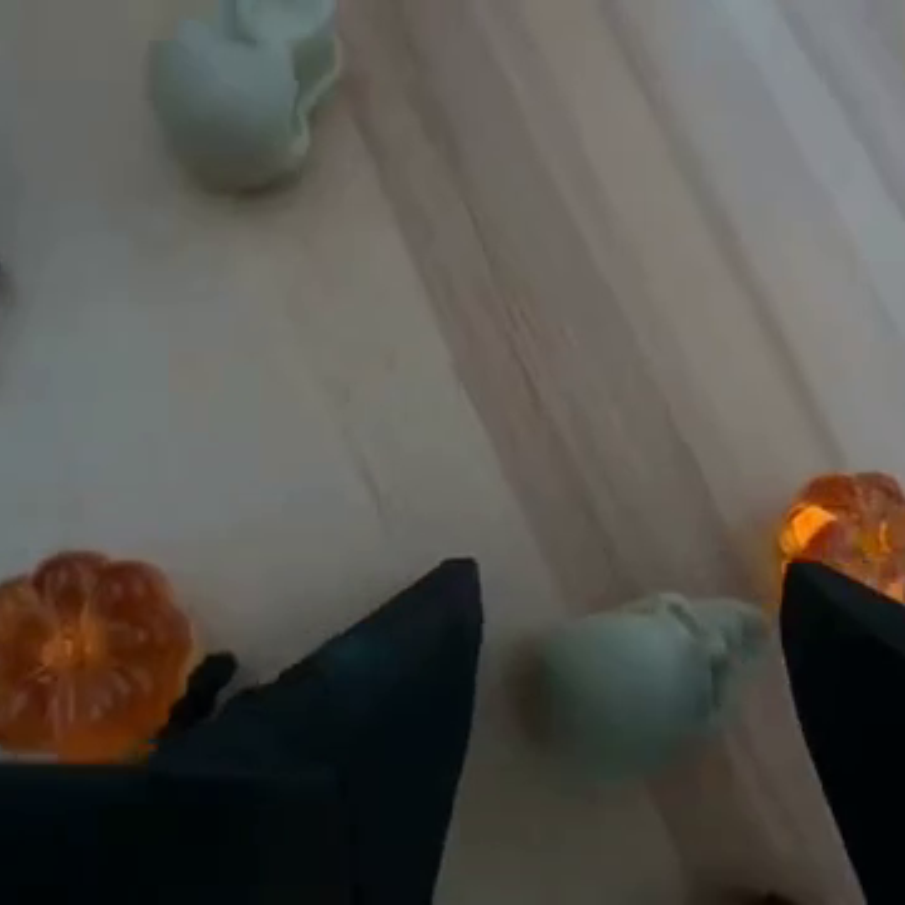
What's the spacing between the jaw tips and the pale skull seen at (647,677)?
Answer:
0.7 in.
